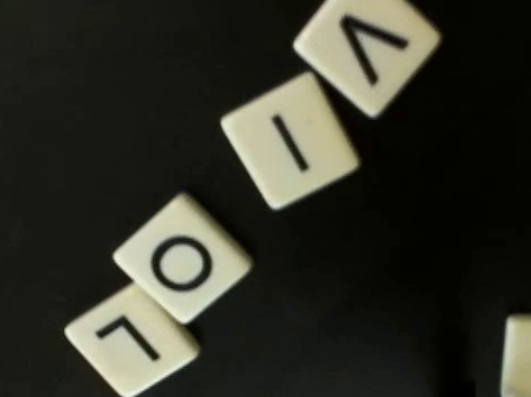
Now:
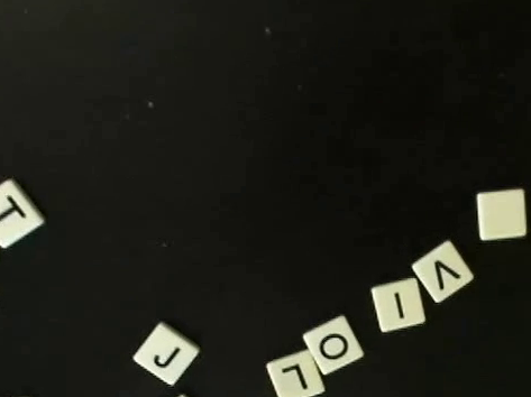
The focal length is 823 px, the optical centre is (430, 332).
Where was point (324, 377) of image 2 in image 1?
[188, 328]
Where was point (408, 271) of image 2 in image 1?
[288, 61]
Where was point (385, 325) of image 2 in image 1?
[276, 195]
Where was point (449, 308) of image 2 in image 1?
[401, 119]
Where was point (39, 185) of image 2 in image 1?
out of view
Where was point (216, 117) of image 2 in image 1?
out of view
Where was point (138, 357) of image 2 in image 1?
out of view
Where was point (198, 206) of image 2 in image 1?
out of view
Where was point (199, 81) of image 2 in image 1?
out of view
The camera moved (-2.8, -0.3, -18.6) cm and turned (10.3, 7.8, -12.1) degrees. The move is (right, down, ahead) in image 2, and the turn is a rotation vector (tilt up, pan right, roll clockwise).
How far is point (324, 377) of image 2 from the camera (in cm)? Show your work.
In image 1: (188, 328)
Lens distortion: small
With the camera's turn undone = (188, 328) rotated by (-10.3, -7.8, 12.1) degrees = (48, 414)
Shift in x = 48 − 324 = -276 px
Pixels from centre = 48 − 430 = -382 px
Depth = (focal length × move right − pixels from centre × move ahead) / shift = (823 × (-2.8) − (-382) × (-18.6)) / (-276) = (-2304.4 − 7105.2) / (-276) = -9409.6 / (-276) = 34.1 cm
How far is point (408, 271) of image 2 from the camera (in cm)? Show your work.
In image 1: (288, 61)
Lens distortion: small
With the camera's turn undone = (288, 61) rotated by (-10.3, -7.8, 12.1) degrees = (223, 177)
Shift in x = 223 − 408 = -185 px
Pixels from centre = 223 − 430 = -207 px
Depth = (focal length × move right − pixels from centre × move ahead) / shift = (823 × (-2.8) − (-207) × (-18.6)) / (-185) = (-2304.4 − 3850.2) / (-185) = -6154.6 / (-185) = 33.3 cm
